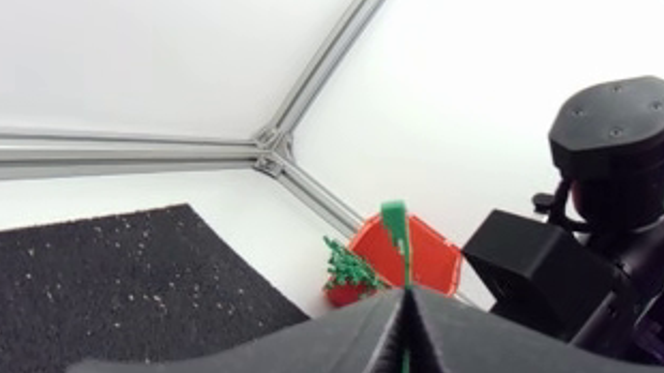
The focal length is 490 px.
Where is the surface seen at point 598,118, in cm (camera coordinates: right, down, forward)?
(13.5, -3.4, 21.9)

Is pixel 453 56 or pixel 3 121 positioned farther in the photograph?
pixel 453 56

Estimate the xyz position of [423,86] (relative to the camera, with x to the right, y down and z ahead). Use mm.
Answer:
(167, -186, 879)

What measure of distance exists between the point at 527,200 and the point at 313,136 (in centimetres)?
43.0

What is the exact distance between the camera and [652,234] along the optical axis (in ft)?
0.723

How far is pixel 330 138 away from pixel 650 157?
30.31 inches

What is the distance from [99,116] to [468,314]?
1.925 feet

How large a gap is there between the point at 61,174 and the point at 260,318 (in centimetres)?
27.5

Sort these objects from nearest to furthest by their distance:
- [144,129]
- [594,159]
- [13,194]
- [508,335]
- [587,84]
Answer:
[508,335] → [594,159] → [13,194] → [144,129] → [587,84]

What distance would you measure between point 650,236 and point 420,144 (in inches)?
26.66

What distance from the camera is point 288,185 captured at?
0.949 m

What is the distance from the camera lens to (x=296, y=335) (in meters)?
0.067

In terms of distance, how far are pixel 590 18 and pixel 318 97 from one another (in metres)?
0.548

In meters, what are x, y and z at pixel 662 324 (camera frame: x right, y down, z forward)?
(1.358, 0.604, 1.633)

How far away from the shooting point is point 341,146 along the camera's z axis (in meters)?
0.943

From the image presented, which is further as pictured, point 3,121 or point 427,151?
point 427,151

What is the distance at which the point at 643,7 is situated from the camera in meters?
0.724

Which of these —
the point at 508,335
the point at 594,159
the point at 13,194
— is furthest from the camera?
the point at 13,194

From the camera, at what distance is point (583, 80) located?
778 mm

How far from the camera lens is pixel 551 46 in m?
0.793

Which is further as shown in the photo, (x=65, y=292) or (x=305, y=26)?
(x=305, y=26)

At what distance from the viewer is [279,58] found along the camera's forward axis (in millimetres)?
834

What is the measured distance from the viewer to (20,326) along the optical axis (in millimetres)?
286
